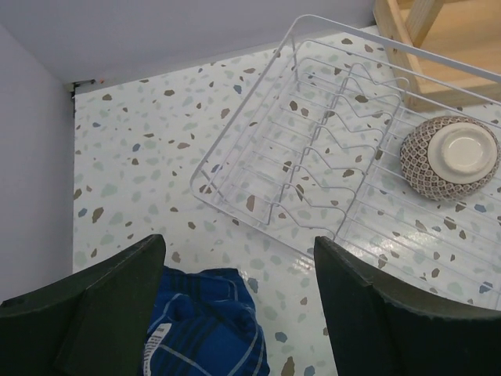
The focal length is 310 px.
### Should the robot move its gripper left or right to get away from the rack seen at (303, 164)?
left

### The rack seen at (303, 164) is where the bowl seen at (449, 156) has to end up. Which way does it move, left or right?
left

